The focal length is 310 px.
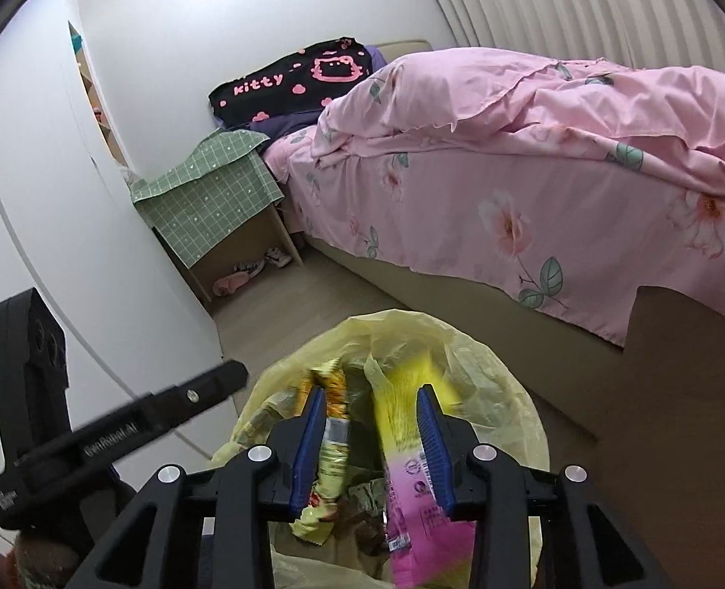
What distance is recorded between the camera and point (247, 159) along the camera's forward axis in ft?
4.090

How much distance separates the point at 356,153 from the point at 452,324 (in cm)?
50.2

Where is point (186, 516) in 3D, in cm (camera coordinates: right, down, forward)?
(-4.6, 5.5, 5.4)

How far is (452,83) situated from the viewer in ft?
1.092

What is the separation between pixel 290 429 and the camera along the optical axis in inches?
3.61

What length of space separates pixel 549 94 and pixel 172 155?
69.32 inches

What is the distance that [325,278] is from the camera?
142.9 centimetres

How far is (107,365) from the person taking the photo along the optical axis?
398 millimetres

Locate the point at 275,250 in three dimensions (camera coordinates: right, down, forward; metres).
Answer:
(-0.512, -0.265, 1.763)

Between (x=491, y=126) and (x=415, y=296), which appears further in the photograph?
(x=415, y=296)

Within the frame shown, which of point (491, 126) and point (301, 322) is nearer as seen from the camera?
point (491, 126)

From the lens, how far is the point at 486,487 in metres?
0.063

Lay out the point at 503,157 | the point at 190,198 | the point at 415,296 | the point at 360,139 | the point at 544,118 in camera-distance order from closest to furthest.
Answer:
the point at 544,118
the point at 503,157
the point at 360,139
the point at 415,296
the point at 190,198

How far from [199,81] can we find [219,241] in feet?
3.304

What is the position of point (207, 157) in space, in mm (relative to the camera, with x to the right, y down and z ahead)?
(-703, -632, 1187)

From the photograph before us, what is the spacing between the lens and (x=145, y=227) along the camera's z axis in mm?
1086

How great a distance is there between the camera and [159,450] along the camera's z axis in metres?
0.415

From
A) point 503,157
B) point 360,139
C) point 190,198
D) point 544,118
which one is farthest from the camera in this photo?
point 190,198

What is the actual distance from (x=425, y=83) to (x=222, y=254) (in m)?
1.559

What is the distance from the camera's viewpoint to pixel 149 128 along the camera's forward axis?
48.55 inches

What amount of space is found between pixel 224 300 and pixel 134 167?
972mm

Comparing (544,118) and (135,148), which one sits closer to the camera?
(544,118)

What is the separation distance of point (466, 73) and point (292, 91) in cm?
148.8
